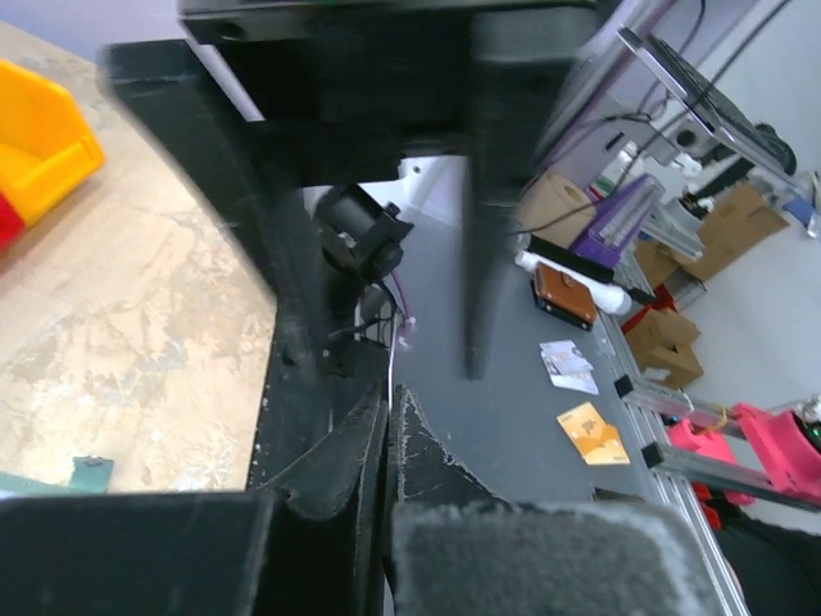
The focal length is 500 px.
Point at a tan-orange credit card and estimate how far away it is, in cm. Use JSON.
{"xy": [597, 439], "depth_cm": 63.5}
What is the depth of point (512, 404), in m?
0.594
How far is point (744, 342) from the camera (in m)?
2.441
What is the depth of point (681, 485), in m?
0.671
